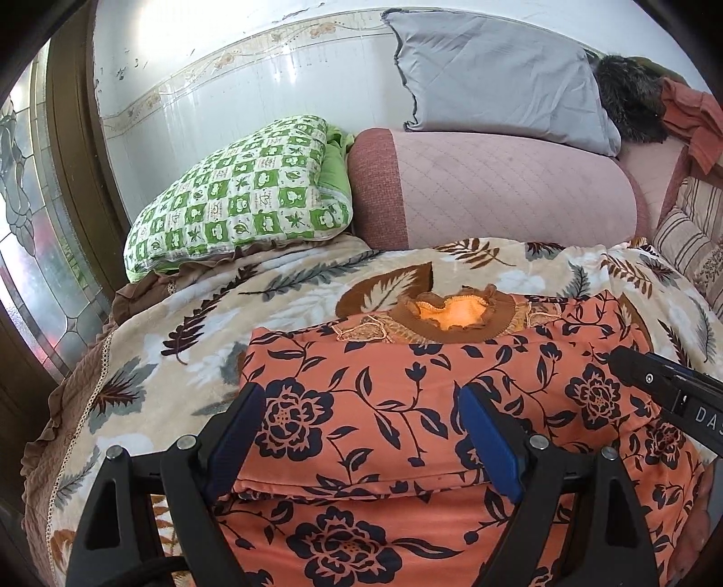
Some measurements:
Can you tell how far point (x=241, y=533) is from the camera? about 14.0 centimeters
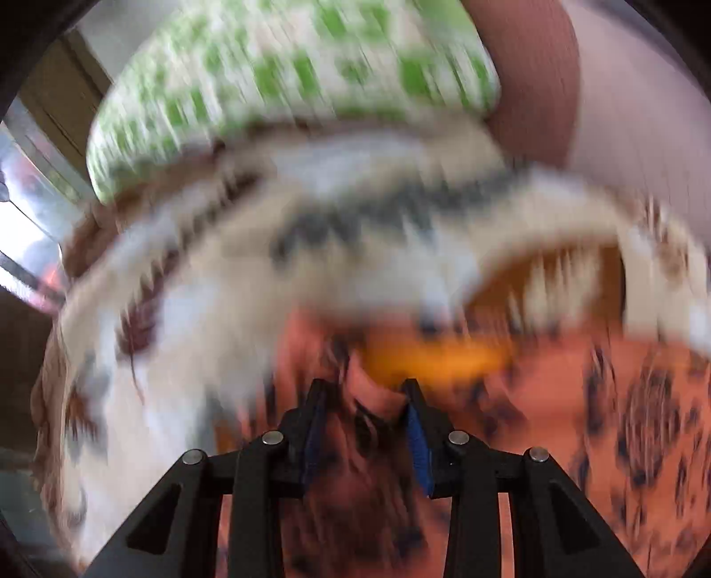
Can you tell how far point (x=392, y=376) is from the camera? about 12.7 centimeters
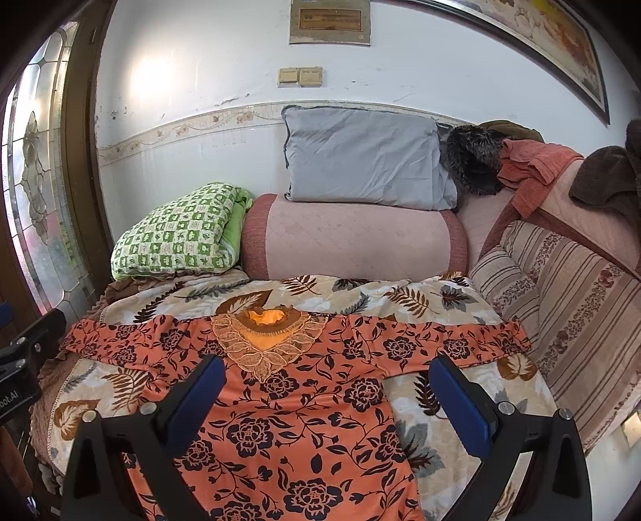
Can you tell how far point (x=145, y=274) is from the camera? about 66.8 centimeters
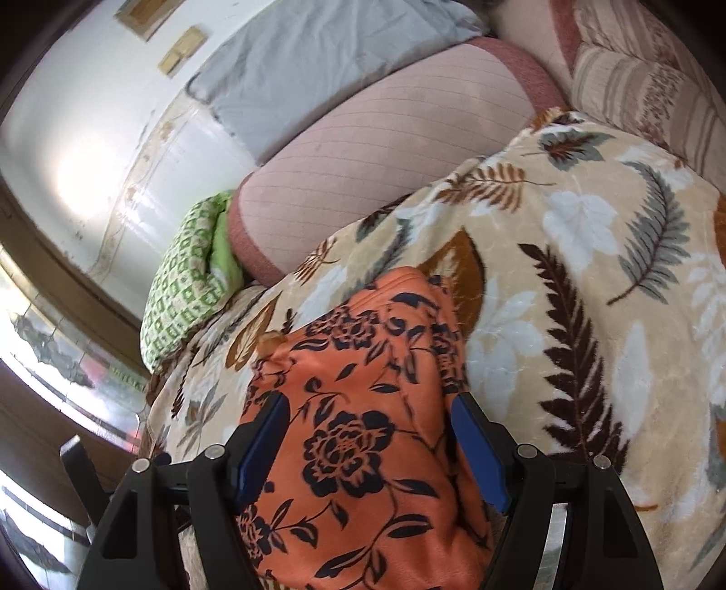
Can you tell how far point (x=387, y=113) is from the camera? about 40.2 centimeters
